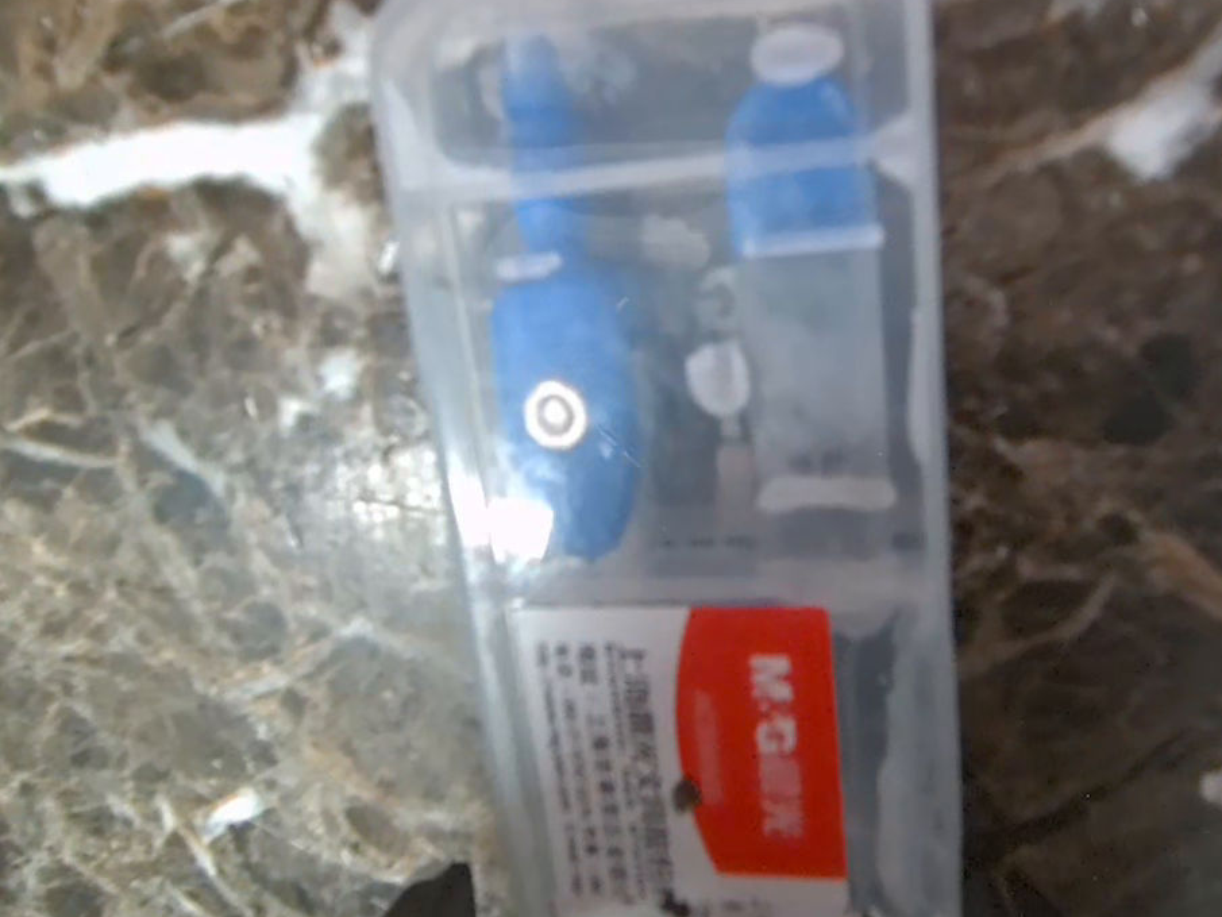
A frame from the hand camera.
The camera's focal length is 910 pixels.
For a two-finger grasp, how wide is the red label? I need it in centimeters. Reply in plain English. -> My estimate is 1.5 centimetres.
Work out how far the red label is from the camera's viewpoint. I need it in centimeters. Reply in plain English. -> It's roughly 8.2 centimetres from the lens.
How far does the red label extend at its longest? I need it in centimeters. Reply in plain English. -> Looks like 2.5 centimetres.
